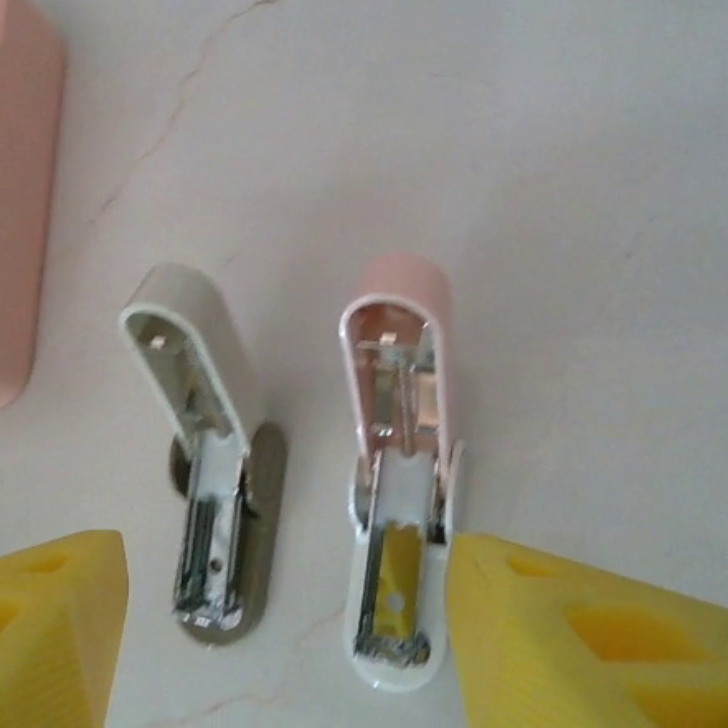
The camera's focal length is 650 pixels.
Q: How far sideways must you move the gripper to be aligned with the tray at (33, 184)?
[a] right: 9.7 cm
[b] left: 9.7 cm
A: b
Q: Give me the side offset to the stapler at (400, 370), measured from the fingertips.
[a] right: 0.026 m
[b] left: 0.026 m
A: a
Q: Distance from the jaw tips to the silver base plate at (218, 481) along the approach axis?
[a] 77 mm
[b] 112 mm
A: a
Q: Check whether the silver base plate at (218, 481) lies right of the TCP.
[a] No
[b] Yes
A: a
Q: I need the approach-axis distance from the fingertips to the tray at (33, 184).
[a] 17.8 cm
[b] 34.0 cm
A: a
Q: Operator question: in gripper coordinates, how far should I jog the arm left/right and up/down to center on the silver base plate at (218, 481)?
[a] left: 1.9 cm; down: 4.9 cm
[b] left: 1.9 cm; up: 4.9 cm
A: a
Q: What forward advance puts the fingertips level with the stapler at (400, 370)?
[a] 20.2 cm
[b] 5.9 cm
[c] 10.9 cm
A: b
